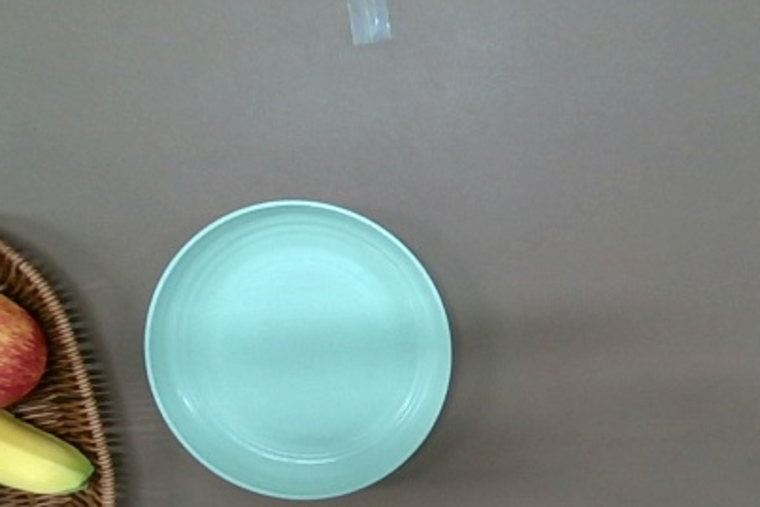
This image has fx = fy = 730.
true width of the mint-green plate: 19.7 cm
